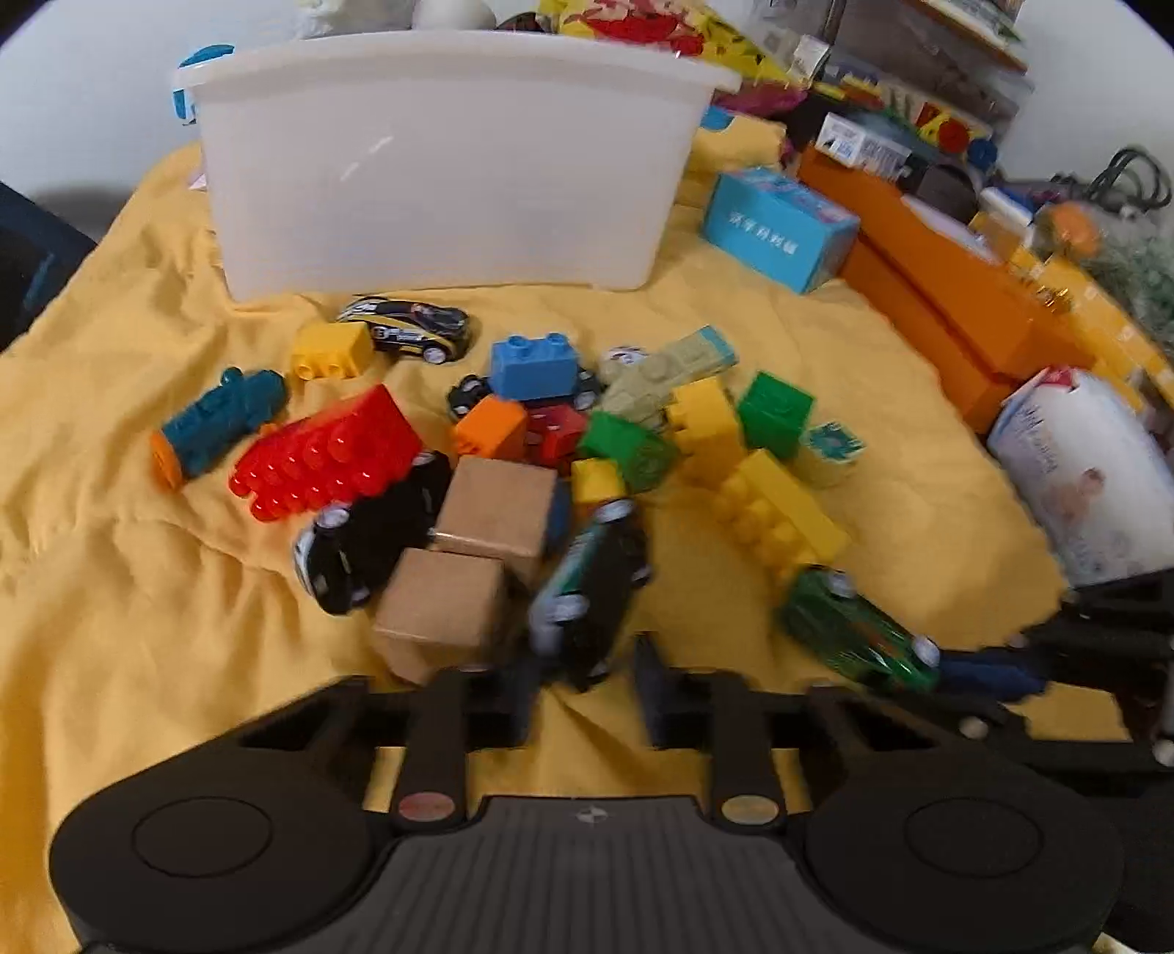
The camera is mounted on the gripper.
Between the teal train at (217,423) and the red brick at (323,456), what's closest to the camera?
the red brick
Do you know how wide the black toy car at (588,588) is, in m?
approximately 0.024 m
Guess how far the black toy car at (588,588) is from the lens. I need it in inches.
approximately 5.6 in
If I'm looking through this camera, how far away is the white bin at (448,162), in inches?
approximately 8.1 in
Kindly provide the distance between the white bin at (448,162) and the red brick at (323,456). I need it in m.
approximately 0.160 m
